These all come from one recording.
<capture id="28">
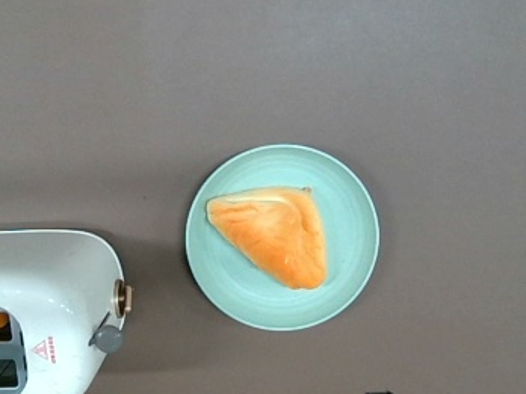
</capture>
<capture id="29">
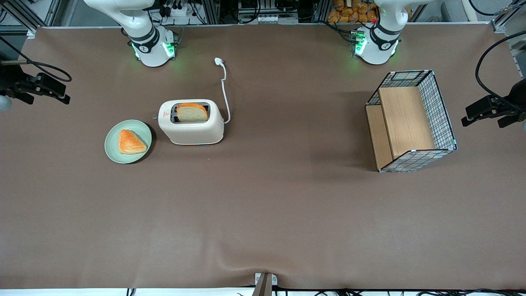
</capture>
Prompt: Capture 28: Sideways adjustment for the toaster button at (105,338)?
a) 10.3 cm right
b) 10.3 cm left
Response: b) 10.3 cm left

